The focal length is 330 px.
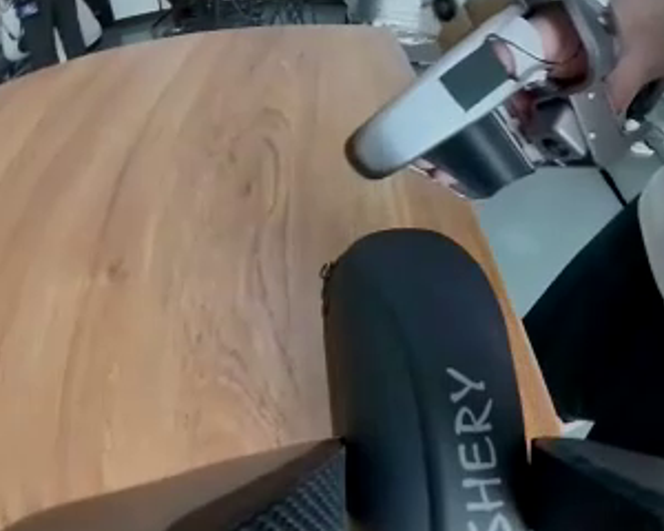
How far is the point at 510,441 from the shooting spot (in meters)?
0.073

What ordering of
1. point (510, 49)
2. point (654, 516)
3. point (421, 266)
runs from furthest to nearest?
point (510, 49)
point (421, 266)
point (654, 516)

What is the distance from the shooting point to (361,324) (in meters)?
0.097

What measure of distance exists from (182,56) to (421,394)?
1.640ft

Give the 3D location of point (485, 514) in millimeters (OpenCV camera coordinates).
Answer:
(34, 62, 65)

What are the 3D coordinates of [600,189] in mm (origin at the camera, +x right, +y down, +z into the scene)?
(1364, -421, 1345)

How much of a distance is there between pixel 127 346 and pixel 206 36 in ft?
1.502

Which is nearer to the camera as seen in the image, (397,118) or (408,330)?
(408,330)

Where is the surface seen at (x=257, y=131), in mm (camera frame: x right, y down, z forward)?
(-69, -118, 297)

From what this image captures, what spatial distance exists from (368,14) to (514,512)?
2.326 m

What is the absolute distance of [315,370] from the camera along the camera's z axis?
0.174m

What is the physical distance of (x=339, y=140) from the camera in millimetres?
289

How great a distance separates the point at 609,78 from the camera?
12.3 centimetres

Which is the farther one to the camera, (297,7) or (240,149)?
(297,7)

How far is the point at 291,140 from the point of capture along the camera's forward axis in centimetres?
28.8

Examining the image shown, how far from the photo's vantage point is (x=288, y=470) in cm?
7.3

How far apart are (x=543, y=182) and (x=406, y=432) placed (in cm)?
169.0

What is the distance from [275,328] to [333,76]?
0.994ft

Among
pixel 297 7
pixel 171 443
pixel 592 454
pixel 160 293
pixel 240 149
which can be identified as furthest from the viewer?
pixel 297 7

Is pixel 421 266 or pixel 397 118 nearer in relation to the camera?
pixel 421 266

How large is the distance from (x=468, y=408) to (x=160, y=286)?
0.194 meters

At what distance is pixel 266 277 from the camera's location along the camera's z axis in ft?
0.687

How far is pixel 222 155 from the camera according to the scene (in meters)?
0.279
